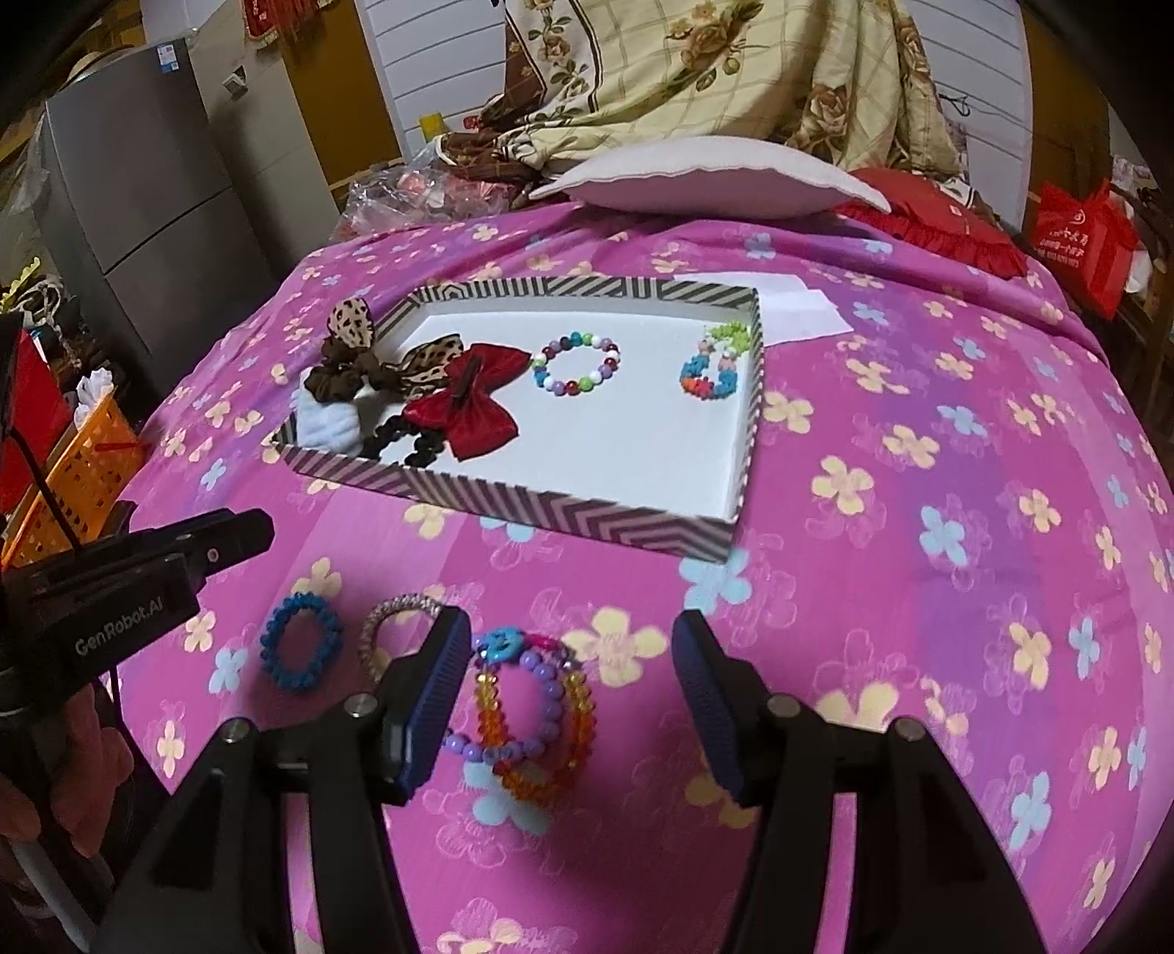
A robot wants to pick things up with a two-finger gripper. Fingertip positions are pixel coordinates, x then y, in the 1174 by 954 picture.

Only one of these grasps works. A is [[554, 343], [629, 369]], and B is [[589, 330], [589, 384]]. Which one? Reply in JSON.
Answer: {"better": "A", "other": "finger_hits_object"}

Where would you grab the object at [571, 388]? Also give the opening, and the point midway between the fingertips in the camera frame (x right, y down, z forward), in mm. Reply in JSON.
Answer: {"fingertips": [[536, 401], [621, 341]], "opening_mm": 90, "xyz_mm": [11, -99, 323]}

